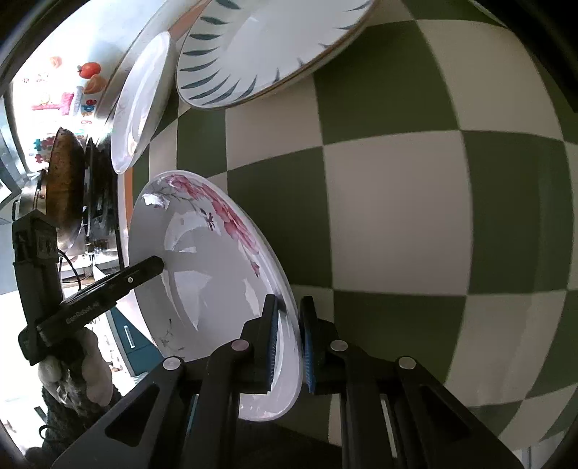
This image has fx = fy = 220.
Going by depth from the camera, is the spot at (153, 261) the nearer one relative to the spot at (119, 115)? yes
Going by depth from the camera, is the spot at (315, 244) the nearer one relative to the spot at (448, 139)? no
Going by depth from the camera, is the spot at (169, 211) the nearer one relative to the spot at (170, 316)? yes
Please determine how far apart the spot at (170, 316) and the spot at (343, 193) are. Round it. 8 inches
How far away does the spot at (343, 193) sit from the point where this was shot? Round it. 4 inches
